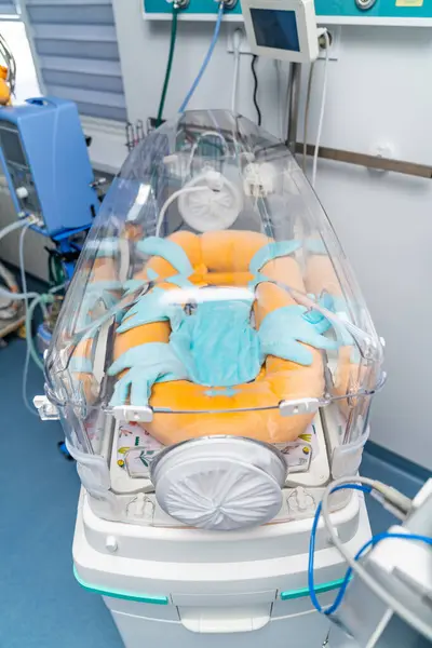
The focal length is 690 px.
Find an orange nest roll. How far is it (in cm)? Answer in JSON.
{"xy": [245, 396], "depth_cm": 102.0}
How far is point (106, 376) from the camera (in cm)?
110.0
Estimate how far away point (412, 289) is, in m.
1.495
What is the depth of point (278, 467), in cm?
94.5
